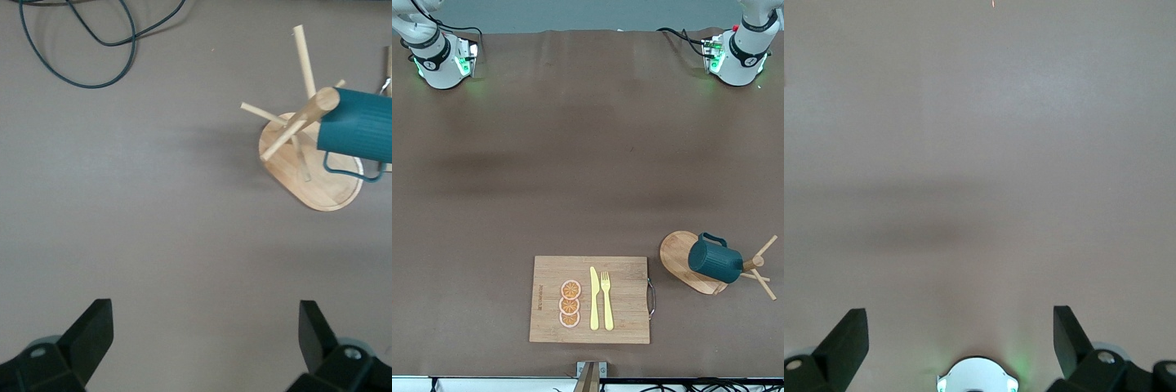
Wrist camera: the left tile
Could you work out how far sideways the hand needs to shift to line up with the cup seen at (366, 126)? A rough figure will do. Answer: Right 17 cm
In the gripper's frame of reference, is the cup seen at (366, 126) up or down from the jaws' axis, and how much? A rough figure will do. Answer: Up 13 cm
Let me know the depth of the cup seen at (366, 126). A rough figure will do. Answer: 35 cm
